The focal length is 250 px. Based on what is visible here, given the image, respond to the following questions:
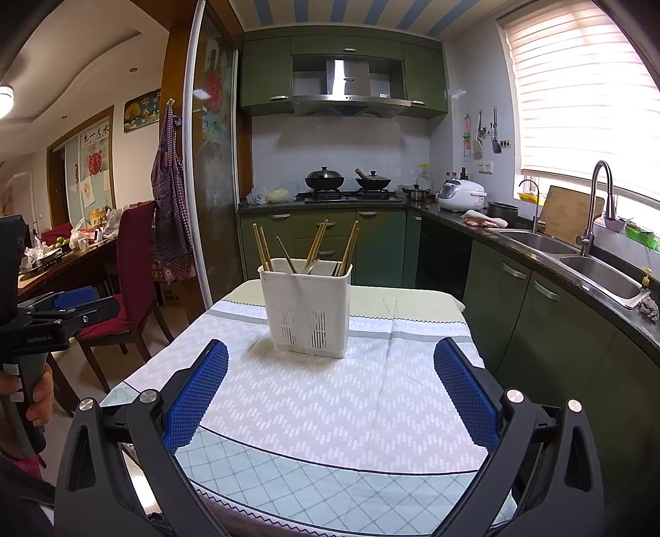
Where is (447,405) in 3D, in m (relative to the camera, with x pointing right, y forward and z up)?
(0.174, 0.302, -0.192)

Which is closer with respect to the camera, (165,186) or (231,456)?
(231,456)

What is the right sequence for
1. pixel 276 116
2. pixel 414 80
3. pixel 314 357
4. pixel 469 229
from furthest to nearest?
pixel 276 116 → pixel 414 80 → pixel 469 229 → pixel 314 357

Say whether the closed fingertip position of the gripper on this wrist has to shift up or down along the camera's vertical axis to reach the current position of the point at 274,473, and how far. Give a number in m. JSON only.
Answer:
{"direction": "down", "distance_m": 0.197}

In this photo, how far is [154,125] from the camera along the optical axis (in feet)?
6.209

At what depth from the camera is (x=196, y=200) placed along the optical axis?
1126 mm

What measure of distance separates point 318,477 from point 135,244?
124.4 centimetres

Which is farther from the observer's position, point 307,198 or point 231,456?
point 307,198

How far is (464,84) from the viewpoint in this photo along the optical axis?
1450 millimetres

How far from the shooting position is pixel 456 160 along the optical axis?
5.893 feet

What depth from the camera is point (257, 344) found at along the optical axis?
46.2 centimetres

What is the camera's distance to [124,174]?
6.697ft

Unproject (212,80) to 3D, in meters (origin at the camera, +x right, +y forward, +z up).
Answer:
(-0.701, 1.101, 1.173)

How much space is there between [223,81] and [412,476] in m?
2.042

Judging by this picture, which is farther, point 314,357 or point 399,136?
point 399,136

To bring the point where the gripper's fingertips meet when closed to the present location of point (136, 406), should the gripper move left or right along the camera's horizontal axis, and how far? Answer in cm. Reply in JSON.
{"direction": "left", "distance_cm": 6.3}

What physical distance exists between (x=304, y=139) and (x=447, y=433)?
2367mm

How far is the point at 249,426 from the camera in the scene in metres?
0.287

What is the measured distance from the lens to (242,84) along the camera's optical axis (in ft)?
5.020

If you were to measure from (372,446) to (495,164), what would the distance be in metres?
1.883

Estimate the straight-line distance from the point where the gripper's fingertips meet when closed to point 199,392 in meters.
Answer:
0.070

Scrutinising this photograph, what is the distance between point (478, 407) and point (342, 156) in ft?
7.872

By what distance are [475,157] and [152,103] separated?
3145 millimetres

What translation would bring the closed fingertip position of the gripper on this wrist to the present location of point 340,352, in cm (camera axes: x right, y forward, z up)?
(2.2, 28.6, -9.8)

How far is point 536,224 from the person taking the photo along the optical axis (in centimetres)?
98.7

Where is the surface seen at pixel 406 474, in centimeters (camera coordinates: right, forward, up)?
(9.1, 21.4, -23.2)

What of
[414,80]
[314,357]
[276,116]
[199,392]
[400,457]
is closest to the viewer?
[199,392]
